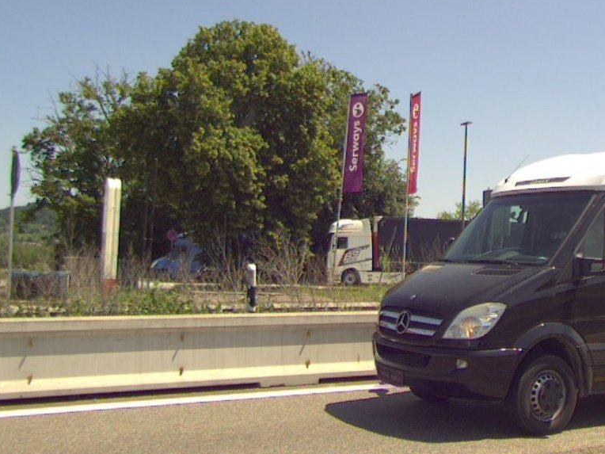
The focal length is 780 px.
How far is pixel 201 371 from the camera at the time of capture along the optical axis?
867 centimetres

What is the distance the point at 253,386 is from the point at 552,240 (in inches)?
149

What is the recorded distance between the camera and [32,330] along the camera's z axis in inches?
316

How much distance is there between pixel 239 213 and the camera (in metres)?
30.9

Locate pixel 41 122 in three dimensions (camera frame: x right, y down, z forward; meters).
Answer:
(-17.33, -6.69, 55.07)

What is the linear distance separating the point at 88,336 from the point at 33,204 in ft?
158

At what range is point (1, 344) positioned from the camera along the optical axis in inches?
312

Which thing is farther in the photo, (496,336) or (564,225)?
(564,225)

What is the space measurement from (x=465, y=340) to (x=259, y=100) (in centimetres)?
2576

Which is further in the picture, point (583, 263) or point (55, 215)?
point (55, 215)

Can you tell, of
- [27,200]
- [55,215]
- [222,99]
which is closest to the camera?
[222,99]

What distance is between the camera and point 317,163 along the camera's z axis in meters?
31.5

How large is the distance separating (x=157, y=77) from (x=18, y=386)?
26.1 meters

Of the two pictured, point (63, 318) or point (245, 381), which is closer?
point (63, 318)

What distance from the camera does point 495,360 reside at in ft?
22.2

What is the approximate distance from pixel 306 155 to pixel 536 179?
23087 millimetres

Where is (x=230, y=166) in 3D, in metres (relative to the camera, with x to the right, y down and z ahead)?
(-2.59, -2.15, 29.64)

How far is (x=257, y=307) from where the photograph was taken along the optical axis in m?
8.98

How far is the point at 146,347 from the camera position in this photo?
8.51 metres

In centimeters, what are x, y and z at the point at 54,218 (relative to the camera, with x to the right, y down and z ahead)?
(-1493, -46, 4961)

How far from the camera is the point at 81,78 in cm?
5030

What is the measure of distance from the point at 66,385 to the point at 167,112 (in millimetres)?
26023

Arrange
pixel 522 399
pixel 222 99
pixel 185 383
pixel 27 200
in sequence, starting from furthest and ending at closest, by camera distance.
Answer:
pixel 27 200 → pixel 222 99 → pixel 185 383 → pixel 522 399
